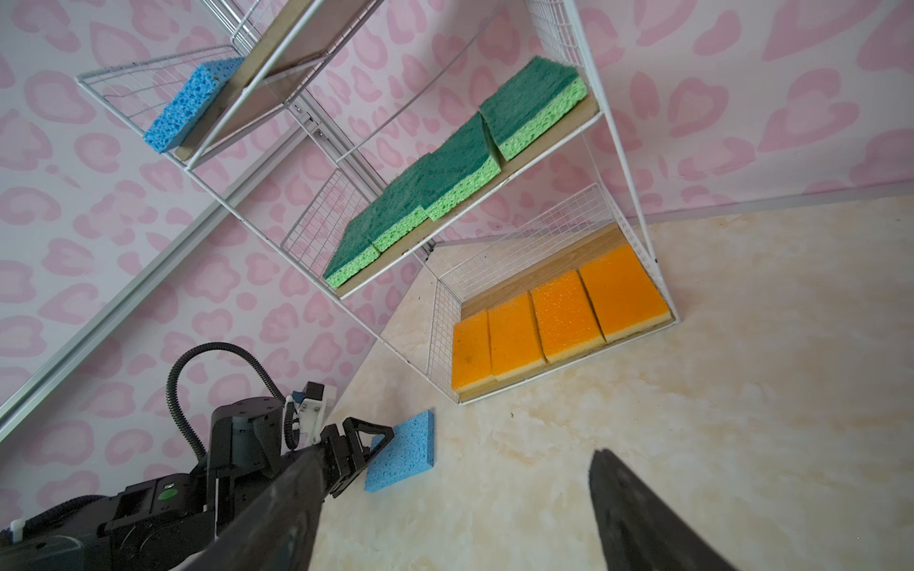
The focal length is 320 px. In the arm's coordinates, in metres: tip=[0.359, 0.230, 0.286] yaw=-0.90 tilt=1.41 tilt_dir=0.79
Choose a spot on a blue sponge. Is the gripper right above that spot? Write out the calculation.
Blue sponge: pixel (182, 112)
Spot straight below the gripper: below the image
Error right in the image ≈ -0.123 m
Error up in the image ≈ 0.207 m
Image right, in the arm's axes = (cos(yaw), sin(yaw)) = (cos(-0.90), sin(-0.90)) = (0.622, -0.783)
Image up, in the arm's axes = (-sin(yaw), cos(yaw)) = (0.783, 0.622)
Move = error right × image right + error up × image up = -0.123 × (0.622, -0.783) + 0.207 × (0.783, 0.622) = (0.086, 0.225) m
Target = tip + move = (0.359, 0.230) + (0.086, 0.225) = (0.445, 0.455) m
Length of the move = √(0.086² + 0.225²) = 0.241 m
Lined up (within 0.02 m)? 0.241 ≥ 0.02, so no
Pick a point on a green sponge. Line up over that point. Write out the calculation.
Green sponge: pixel (544, 90)
Spot straight below the gripper: below the image
Error right in the image ≈ 0.091 m
Error up in the image ≈ 0.227 m
Image right, in the arm's axes = (cos(yaw), sin(yaw)) = (cos(-0.90), sin(-0.90)) = (0.622, -0.783)
Image up, in the arm's axes = (-sin(yaw), cos(yaw)) = (0.783, 0.622)
Move = error right × image right + error up × image up = 0.091 × (0.622, -0.783) + 0.227 × (0.783, 0.622) = (0.234, 0.070) m
Target = tip + move = (0.359, 0.230) + (0.234, 0.070) = (0.593, 0.300) m
Length of the move = √(0.234² + 0.070²) = 0.244 m
Lined up already (within 0.02 m)? 0.244 ≥ 0.02, so no
